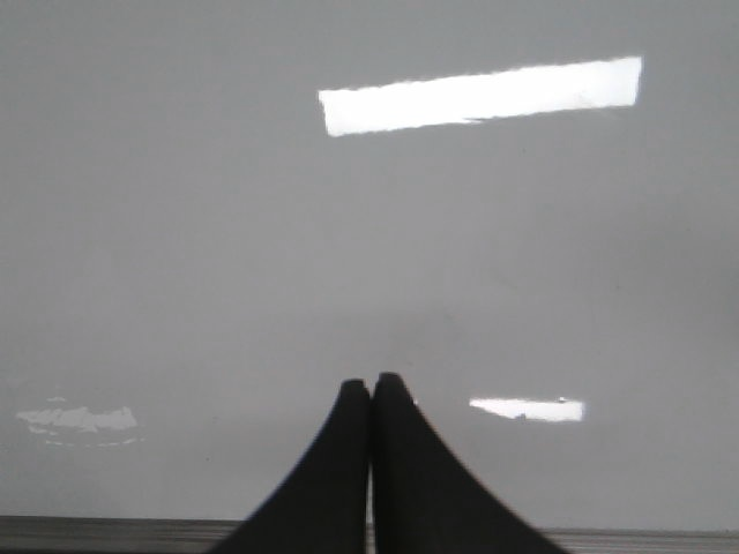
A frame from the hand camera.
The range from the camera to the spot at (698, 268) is 31 centimeters.
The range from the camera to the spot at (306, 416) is 33 centimeters.
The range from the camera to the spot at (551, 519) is 31 centimeters.
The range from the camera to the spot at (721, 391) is 30 centimeters.
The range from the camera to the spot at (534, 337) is 32 centimeters.
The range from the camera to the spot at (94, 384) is 34 centimeters.
